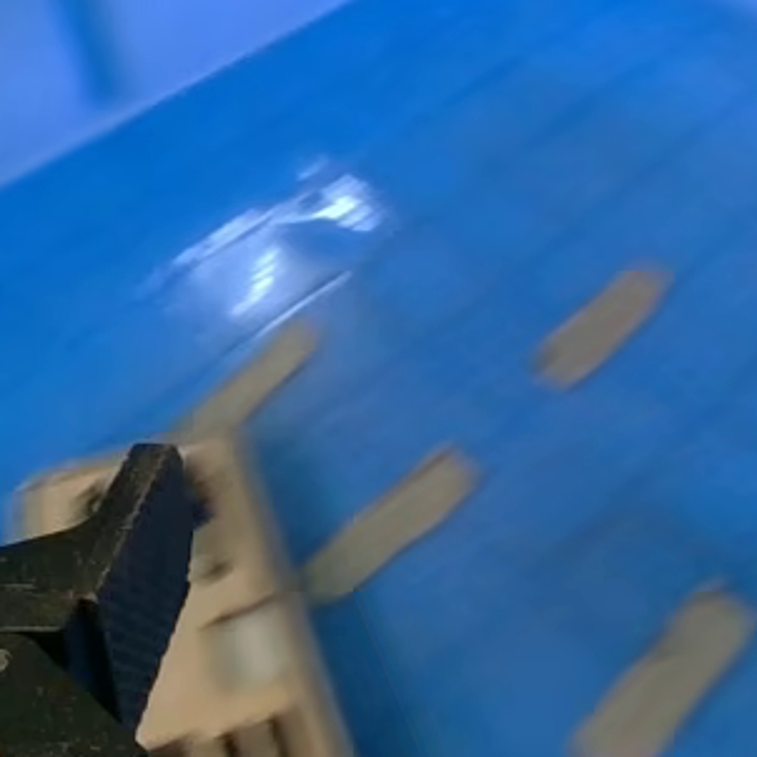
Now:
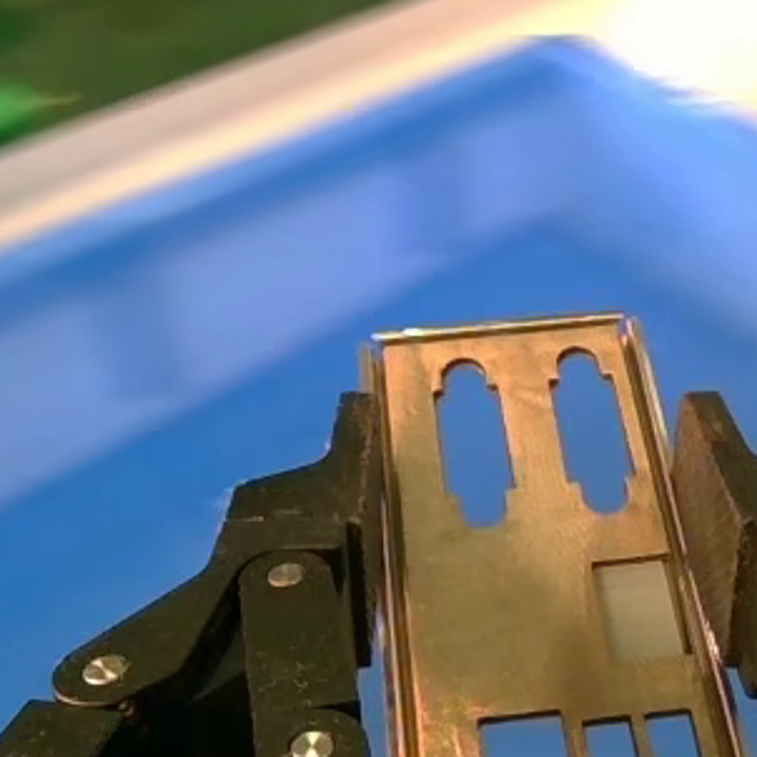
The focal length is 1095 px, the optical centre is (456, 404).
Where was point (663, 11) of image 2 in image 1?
out of view
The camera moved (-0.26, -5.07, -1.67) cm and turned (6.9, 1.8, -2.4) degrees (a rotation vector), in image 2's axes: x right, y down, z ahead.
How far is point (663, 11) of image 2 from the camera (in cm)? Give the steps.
Same point in image 1: out of view, so can't triangulate
Depth by eye ≈ 54.9 cm
